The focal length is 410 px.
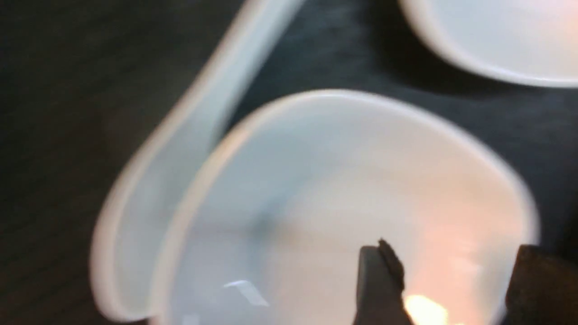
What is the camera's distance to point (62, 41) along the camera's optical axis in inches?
6.52

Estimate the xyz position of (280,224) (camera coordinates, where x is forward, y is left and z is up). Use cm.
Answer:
(17.7, 0.7, -2.3)

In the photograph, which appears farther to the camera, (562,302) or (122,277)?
(122,277)

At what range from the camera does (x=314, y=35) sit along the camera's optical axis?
0.164 m

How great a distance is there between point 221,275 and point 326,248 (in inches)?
1.87

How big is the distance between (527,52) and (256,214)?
4.77 inches

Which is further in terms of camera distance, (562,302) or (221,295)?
(221,295)

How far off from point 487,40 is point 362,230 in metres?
0.088

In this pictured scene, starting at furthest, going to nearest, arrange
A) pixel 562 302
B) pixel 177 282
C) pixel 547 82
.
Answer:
pixel 177 282 → pixel 547 82 → pixel 562 302

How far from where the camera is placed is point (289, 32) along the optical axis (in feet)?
0.538

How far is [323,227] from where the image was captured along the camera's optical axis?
17.7 cm

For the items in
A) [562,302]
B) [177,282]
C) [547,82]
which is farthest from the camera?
[177,282]

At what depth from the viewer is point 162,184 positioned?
0.174 metres

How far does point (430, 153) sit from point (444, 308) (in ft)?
0.230

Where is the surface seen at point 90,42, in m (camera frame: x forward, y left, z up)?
(0.166, 0.083, 0.052)

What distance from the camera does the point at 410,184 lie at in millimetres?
173

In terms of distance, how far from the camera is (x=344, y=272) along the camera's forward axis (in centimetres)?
18.0

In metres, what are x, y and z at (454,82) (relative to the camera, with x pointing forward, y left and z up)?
(0.166, -0.063, 0.035)

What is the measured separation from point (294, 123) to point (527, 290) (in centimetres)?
10.0

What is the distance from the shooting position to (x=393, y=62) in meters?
0.165

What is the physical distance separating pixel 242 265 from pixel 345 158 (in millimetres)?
65

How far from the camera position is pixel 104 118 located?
0.560ft
